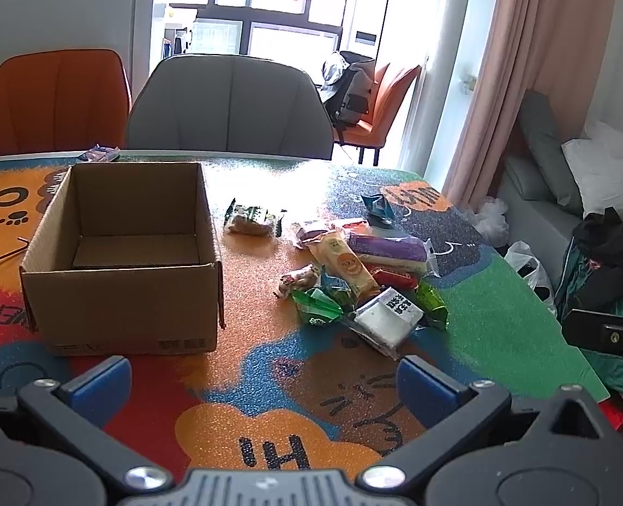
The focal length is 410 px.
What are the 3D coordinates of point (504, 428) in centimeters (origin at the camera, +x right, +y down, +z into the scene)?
(4.8, 4.1, 8.4)

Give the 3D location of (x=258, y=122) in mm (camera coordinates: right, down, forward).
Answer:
(-117, -298, 895)

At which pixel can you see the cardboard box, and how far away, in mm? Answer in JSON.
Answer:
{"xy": [123, 252], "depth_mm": 418}

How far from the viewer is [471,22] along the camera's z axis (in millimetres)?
1705

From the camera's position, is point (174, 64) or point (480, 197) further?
point (480, 197)

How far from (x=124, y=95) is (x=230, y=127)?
286mm

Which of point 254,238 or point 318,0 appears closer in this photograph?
point 254,238

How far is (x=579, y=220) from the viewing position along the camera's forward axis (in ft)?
5.733

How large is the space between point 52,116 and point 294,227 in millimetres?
789

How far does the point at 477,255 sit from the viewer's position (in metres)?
0.593

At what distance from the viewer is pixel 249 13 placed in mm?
2792

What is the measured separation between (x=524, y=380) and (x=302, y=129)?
27.64 inches

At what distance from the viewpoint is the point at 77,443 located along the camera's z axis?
6.1cm

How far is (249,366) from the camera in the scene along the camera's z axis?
1.108 feet

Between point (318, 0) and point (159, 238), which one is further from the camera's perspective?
point (318, 0)

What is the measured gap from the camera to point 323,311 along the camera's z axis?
0.370m

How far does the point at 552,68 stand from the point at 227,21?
93.37 inches

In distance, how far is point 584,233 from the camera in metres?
1.515
